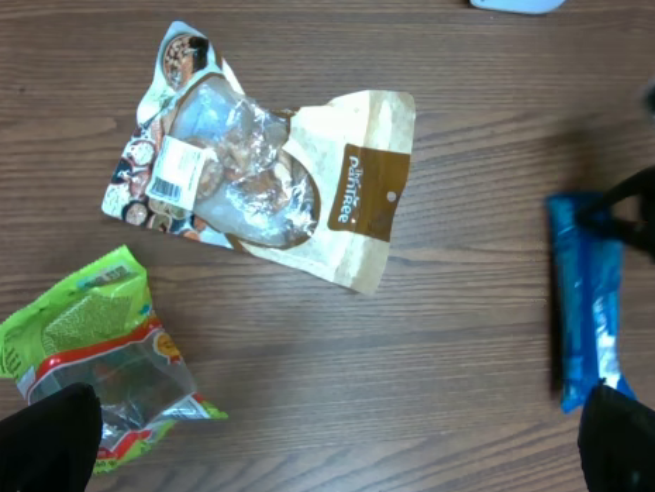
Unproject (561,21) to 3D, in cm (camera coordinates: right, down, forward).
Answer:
(22.2, -21.3, 42.9)

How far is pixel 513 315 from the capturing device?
1.337 feet

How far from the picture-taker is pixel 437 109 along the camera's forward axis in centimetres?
40.8

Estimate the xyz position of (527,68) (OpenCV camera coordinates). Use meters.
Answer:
(0.186, -0.165, 0.422)

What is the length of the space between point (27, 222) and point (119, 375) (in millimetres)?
149

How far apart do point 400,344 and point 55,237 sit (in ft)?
0.960

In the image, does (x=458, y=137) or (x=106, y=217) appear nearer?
(x=106, y=217)

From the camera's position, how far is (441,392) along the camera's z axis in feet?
1.296

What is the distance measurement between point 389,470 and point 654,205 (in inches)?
11.38

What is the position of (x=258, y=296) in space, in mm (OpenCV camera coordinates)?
(-57, 42, 378)

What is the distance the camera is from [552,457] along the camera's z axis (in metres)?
0.406

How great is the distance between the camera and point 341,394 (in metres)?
0.383

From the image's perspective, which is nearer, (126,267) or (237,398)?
(126,267)

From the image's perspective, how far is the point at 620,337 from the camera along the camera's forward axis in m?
0.421

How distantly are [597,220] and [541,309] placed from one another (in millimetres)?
92

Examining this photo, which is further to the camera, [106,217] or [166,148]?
[106,217]

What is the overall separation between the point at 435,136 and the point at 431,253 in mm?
104

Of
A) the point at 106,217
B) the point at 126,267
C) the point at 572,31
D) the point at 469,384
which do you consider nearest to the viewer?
the point at 126,267

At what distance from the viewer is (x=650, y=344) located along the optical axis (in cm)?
42.4

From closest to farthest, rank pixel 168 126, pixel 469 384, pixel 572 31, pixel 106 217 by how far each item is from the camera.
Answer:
1. pixel 168 126
2. pixel 106 217
3. pixel 469 384
4. pixel 572 31

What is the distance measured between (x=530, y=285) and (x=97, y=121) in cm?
39.5

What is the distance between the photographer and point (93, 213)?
1.196ft

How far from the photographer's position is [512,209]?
0.413 meters
